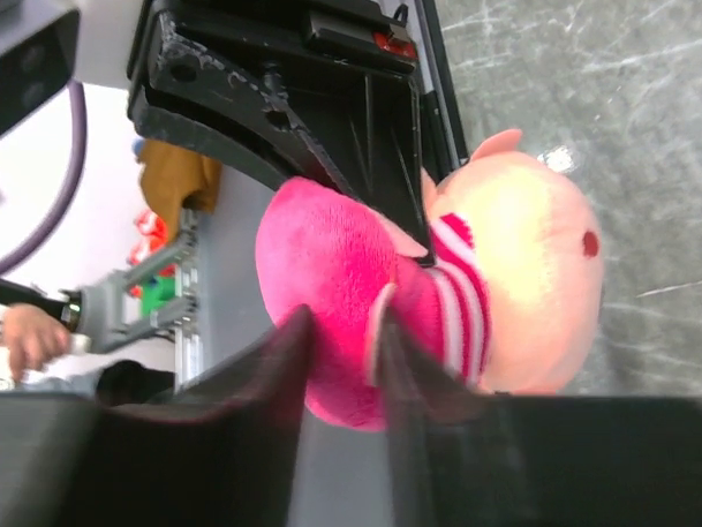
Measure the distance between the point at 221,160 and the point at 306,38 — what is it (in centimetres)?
5.7

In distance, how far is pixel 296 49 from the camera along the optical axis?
156 millimetres

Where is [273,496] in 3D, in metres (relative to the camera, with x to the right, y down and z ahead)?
(-0.014, 0.044, 0.085)

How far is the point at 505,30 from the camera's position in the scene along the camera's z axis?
438 millimetres

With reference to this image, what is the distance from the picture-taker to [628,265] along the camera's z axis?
0.335m

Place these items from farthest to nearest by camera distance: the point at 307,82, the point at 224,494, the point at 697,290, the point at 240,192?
1. the point at 240,192
2. the point at 697,290
3. the point at 307,82
4. the point at 224,494

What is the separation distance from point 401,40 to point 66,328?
94.3 centimetres

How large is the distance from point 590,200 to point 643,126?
0.066 m

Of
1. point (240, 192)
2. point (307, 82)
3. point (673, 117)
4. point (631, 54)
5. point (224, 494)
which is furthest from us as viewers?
point (240, 192)

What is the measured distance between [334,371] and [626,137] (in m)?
0.335

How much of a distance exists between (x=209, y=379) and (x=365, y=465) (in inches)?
17.16

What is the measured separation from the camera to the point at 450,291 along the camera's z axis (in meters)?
0.154

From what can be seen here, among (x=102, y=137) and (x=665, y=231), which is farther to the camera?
(x=102, y=137)

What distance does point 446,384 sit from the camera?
82mm

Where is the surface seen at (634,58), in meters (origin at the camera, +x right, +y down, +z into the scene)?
(0.227, -0.164, 0.352)

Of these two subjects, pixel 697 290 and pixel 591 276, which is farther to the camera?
pixel 697 290

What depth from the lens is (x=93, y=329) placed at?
91.5 cm

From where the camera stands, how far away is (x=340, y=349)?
135 mm

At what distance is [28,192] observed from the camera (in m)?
1.726

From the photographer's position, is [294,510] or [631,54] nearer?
[631,54]

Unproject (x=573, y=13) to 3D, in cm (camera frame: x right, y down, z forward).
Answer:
(19.8, -22.3, 39.3)

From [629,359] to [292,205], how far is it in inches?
11.70

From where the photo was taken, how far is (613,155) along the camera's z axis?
13.90 inches
